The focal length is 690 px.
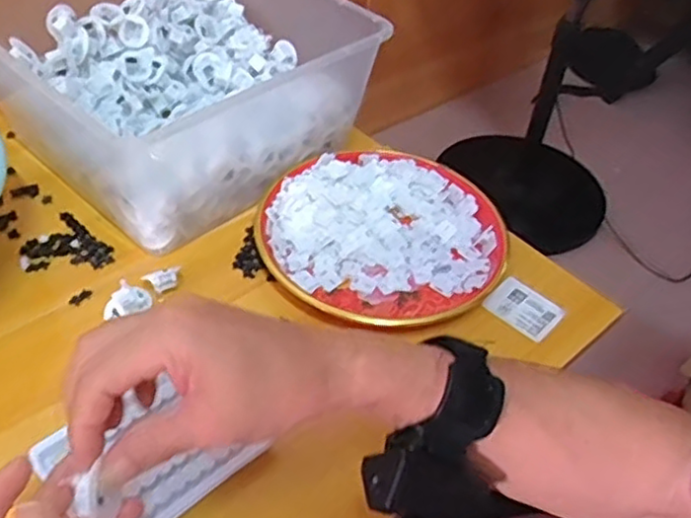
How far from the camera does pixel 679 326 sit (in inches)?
46.01

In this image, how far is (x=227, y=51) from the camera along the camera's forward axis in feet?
2.35

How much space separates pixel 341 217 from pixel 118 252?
7.66 inches

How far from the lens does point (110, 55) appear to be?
26.96 inches

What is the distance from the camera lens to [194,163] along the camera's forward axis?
57.7 centimetres

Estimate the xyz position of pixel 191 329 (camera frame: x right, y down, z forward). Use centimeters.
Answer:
(-7.1, 3.2, 31.6)

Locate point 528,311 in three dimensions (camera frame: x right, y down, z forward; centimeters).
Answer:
(15.4, 4.4, 57.7)

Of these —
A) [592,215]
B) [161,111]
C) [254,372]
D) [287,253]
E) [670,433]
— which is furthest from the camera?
[592,215]

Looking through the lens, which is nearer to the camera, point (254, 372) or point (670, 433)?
point (254, 372)

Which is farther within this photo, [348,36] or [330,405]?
[348,36]

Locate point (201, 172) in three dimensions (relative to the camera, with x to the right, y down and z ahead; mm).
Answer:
(-121, -73, 578)

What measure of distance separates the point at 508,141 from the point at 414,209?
901 mm

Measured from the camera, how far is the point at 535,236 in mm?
1510

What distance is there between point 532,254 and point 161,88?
0.40 metres

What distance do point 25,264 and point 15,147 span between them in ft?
0.52

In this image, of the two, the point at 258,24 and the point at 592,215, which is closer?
the point at 258,24

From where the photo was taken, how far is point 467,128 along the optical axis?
1539mm

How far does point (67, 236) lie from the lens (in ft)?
1.95

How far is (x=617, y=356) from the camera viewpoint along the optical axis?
4.004 ft

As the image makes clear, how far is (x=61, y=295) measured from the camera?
0.56 m

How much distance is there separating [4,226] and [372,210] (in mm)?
324

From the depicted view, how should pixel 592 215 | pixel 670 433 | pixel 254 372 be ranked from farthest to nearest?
pixel 592 215, pixel 670 433, pixel 254 372

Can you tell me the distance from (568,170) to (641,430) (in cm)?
114.7
